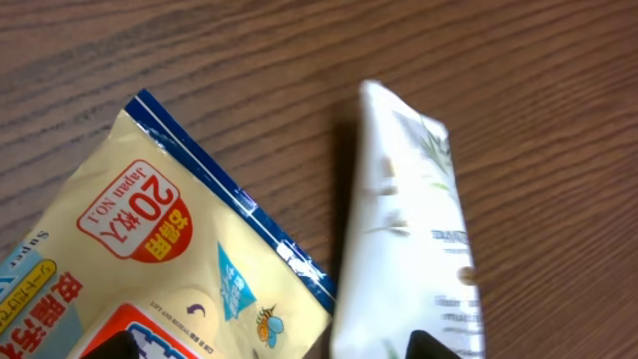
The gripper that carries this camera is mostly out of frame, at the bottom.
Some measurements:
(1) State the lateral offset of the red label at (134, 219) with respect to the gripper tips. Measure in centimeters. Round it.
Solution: left by 5 centimeters
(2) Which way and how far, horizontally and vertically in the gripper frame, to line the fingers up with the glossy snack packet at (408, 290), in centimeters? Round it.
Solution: right by 6 centimeters, then down by 4 centimeters
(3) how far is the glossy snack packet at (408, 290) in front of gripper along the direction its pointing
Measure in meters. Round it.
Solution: 0.07 meters
